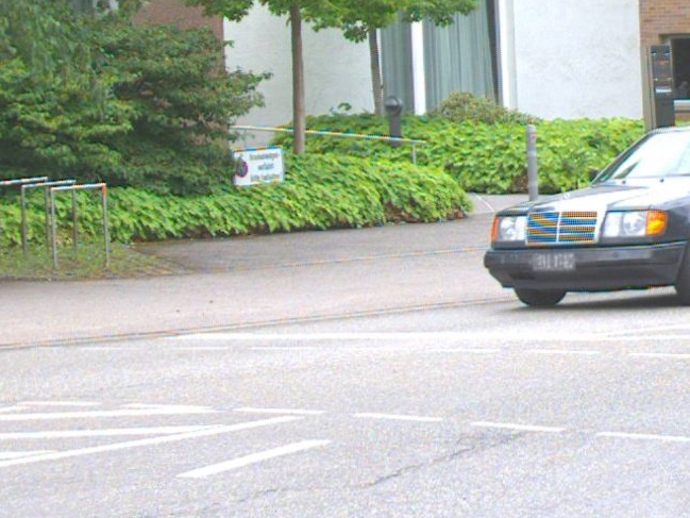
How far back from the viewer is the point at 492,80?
5066 centimetres

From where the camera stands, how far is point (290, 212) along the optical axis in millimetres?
37242

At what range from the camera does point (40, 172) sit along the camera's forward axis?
35.4 meters

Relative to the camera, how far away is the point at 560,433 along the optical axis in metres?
17.3

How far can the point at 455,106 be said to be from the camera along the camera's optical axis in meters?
50.0

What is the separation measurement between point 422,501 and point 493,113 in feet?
103

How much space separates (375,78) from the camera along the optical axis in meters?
48.9

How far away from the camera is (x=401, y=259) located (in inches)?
1348

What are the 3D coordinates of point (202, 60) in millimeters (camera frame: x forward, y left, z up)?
(36786, 1439, 1991)

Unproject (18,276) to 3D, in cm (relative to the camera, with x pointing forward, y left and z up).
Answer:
(3038, 271, -14)

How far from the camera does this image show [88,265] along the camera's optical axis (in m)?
32.2

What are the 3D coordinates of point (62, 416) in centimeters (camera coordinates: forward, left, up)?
(1863, 144, -79)

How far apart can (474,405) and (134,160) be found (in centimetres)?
1739

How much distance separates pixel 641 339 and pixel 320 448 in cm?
717

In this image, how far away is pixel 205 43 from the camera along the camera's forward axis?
122 ft

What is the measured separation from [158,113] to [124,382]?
51.5 ft
